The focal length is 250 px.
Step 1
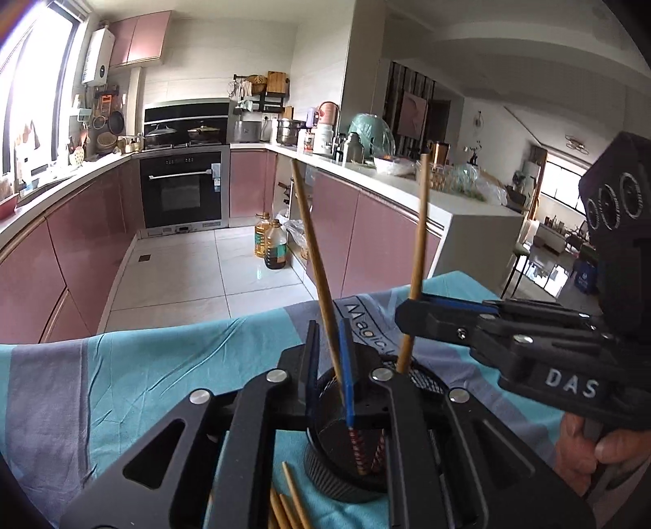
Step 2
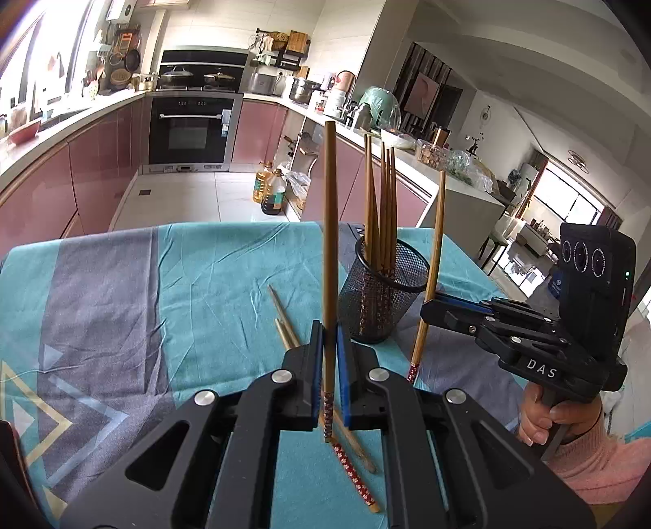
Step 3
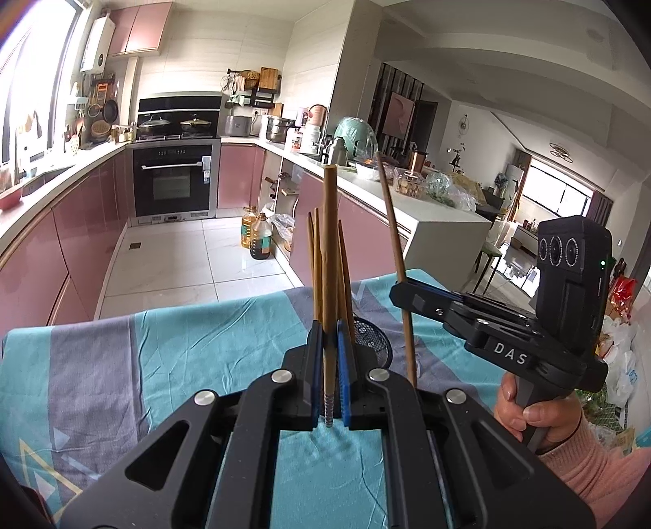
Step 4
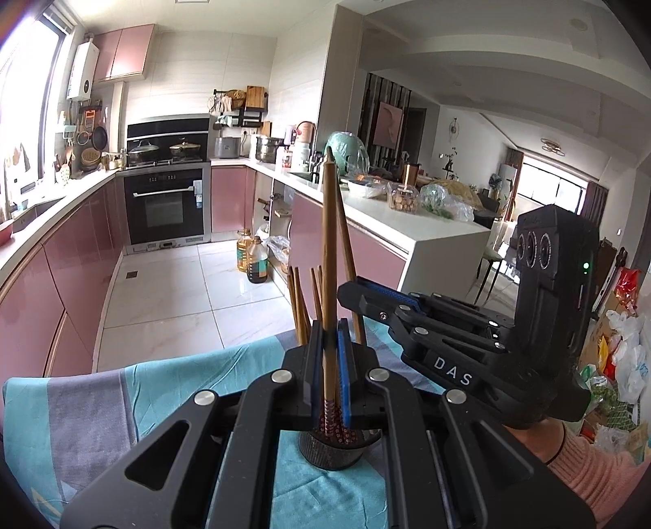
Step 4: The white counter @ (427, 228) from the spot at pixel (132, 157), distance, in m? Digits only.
2.38
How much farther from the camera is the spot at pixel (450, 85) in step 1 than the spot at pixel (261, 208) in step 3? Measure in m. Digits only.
0.91
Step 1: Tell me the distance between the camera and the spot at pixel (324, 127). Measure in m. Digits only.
1.49
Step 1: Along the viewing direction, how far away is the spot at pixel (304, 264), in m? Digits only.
1.53
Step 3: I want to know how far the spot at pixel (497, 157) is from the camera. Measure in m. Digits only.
4.67
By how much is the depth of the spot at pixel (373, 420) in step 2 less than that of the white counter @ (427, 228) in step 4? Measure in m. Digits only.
0.76
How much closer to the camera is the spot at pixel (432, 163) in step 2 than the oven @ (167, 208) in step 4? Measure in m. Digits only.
0.91
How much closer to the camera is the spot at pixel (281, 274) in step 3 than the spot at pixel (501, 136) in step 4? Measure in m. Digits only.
2.73
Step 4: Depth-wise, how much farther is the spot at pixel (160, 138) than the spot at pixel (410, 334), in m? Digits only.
1.63
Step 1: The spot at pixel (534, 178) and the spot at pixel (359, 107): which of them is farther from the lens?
spot at pixel (534, 178)
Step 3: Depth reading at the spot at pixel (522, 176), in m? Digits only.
4.62
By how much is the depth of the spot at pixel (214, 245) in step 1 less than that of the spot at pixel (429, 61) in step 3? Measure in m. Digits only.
0.35
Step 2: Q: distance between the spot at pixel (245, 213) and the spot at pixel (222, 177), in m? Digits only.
0.66
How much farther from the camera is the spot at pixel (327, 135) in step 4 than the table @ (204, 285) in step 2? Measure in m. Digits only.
1.40
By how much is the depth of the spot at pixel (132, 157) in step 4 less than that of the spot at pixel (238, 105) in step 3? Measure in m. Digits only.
0.55
